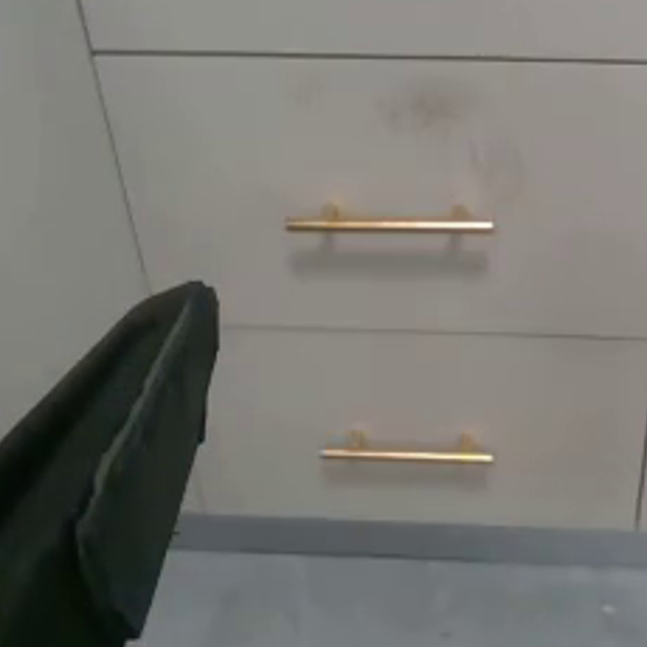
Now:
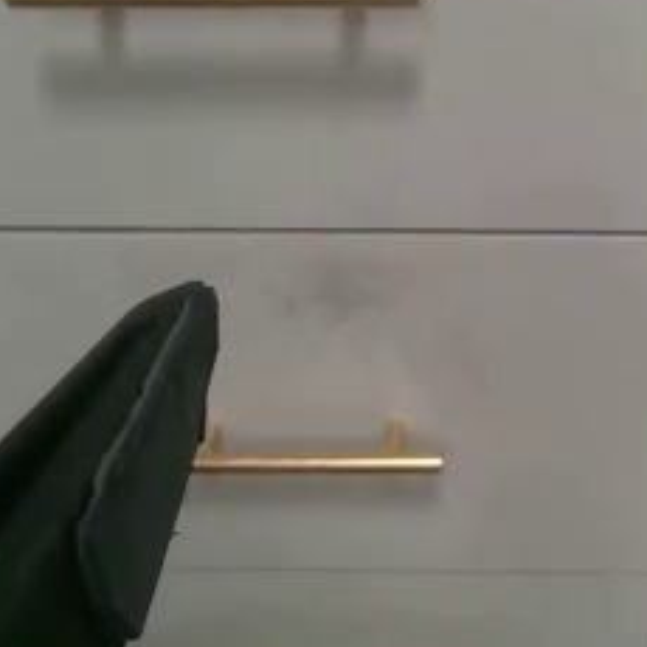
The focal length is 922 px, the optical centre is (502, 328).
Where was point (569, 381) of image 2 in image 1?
[579, 175]
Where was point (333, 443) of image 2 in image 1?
[414, 221]
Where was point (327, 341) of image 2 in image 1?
[415, 139]
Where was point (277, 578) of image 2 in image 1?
[366, 338]
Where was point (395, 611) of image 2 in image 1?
[450, 371]
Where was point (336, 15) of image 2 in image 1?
out of view
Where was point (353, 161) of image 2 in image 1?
[440, 5]
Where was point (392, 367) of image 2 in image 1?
[458, 160]
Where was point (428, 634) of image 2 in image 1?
[474, 393]
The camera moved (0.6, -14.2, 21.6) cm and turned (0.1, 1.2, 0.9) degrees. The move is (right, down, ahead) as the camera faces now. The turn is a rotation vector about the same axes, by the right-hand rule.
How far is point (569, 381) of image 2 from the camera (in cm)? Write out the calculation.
Same point in image 1: (579, 175)
Lens distortion: small
Without the rotation = (579, 175) rotated by (-0.1, -1.2, -0.9) degrees = (557, 176)
Parallax in y = 176 - 381 = -205 px
Pixels from centre = 176 - 328 = -152 px
Depth = (focal length * move down - pixels from centre * move ahead) / parallax = (922 * (-14.2) - (-152) * 21.6) / (-205) = (-13092.4 - (-3283.2)) / (-205) = -9809.2 / (-205) = 47.8 cm
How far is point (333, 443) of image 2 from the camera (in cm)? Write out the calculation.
Same point in image 1: (414, 221)
Lens distortion: small
Without the rotation = (414, 221) rotated by (-0.1, -1.2, -0.9) degrees = (393, 224)
Parallax in y = 224 - 443 = -219 px
Pixels from centre = 224 - 328 = -104 px
Depth = (focal length * move down - pixels from centre * move ahead) / parallax = (922 * (-14.2) - (-104) * 21.6) / (-219) = (-13092.4 - (-2246.4)) / (-219) = -10846 / (-219) = 49.5 cm
